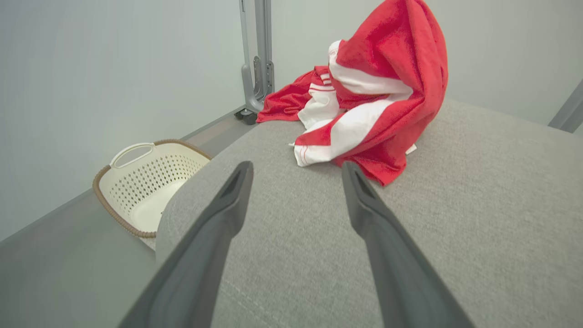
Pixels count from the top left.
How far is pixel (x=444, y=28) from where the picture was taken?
approximately 56.1 centimetres
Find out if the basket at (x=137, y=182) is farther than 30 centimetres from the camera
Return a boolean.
true
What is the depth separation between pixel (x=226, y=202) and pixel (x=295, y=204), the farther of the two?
approximately 13.6 centimetres
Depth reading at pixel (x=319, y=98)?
approximately 29.8 centimetres
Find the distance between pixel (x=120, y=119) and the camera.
approximately 55.2 centimetres
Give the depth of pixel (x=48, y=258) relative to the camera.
approximately 46.2 centimetres
